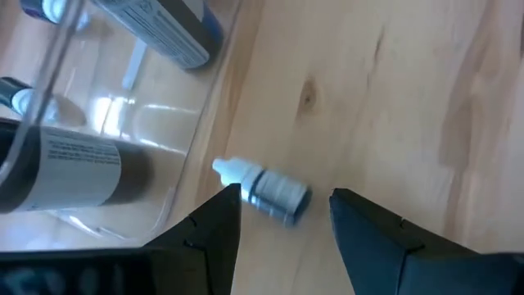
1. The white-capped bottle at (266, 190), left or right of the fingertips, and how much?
0.9cm left.
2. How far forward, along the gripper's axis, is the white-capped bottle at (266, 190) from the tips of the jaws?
1.8cm.
